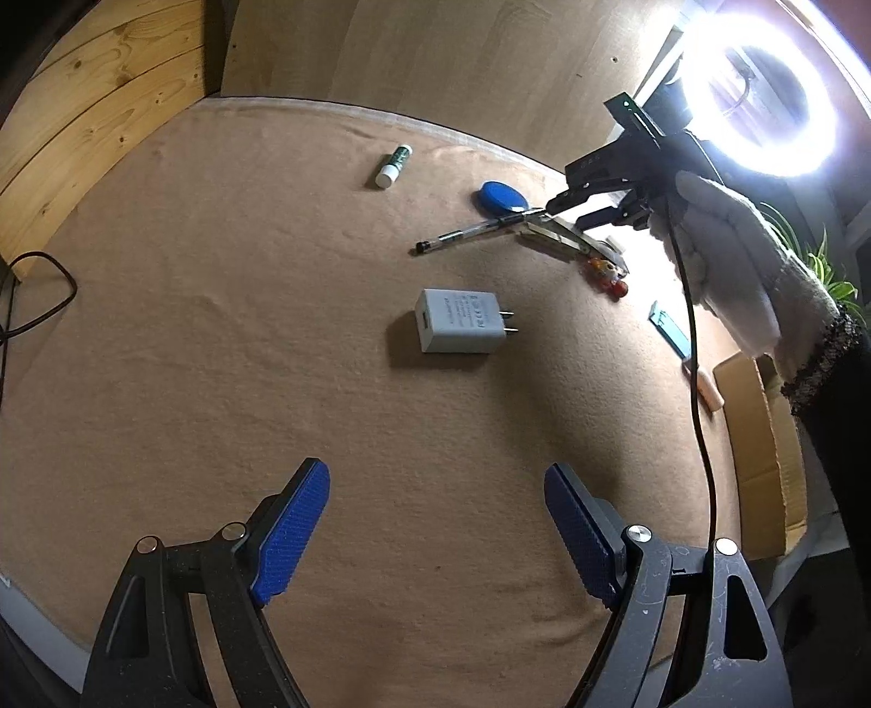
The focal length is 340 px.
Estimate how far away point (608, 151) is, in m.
0.195
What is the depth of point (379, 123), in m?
0.308
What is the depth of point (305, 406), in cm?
16.2
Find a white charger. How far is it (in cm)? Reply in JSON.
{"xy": [455, 321], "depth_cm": 18.5}
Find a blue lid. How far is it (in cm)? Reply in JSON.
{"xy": [497, 197], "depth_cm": 27.9}
